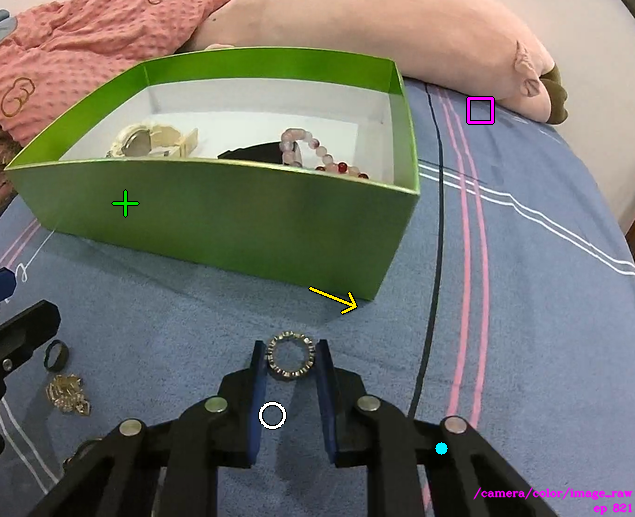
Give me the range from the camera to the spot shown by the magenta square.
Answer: Approx. 0.357 m.
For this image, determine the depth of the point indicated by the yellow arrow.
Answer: Approx. 0.146 m.
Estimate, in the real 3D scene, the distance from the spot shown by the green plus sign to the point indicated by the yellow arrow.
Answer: Approx. 0.131 m.
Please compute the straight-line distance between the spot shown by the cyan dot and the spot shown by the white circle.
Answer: Approx. 0.076 m.
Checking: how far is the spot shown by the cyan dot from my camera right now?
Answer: Approx. 0.060 m.
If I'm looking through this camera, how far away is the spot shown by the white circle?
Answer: Approx. 0.110 m.
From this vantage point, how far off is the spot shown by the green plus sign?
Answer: Approx. 0.121 m.
